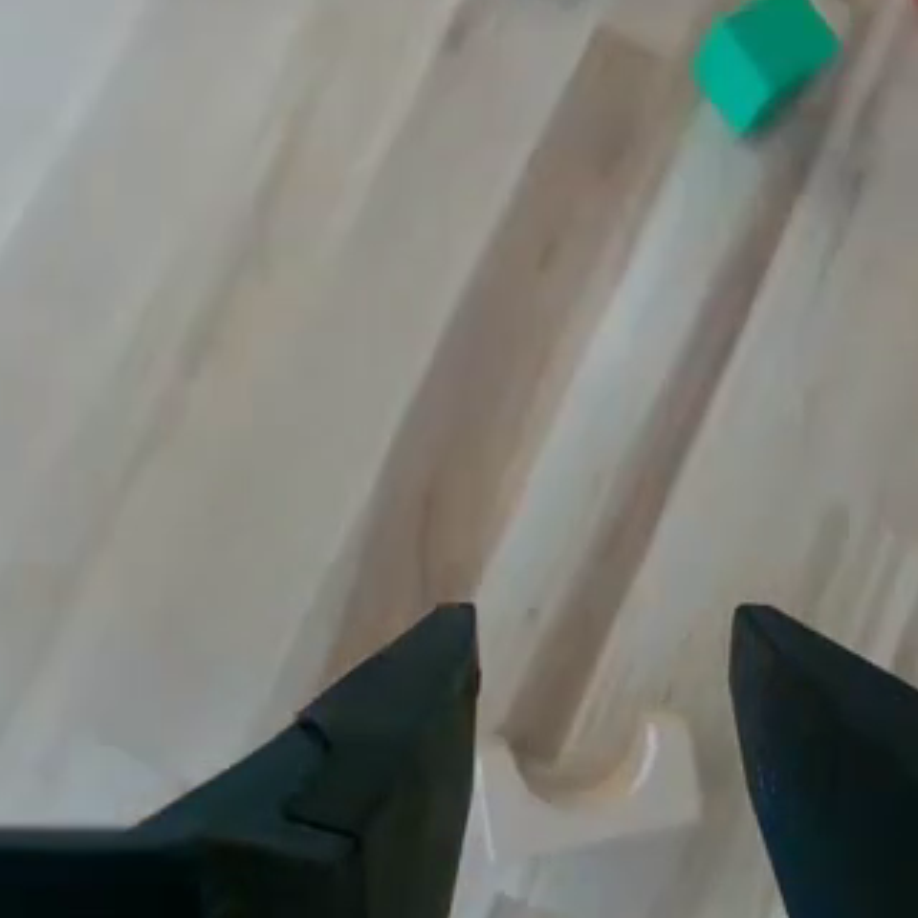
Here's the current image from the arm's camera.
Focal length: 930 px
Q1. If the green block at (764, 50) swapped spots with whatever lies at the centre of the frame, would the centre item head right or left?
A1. right

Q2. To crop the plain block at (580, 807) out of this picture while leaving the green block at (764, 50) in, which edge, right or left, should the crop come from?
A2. left

